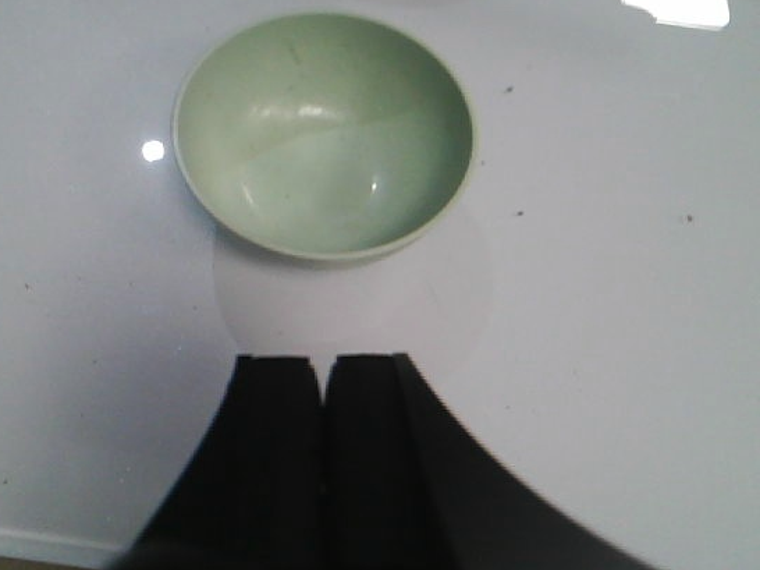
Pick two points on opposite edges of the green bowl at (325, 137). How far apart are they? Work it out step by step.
True size ≈ 13.4 cm
Edges: (174, 137), (473, 137)
Apparent size = 473 - 174 = 299 px
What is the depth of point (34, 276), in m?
0.322
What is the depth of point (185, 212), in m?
0.341
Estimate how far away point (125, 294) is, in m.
0.320
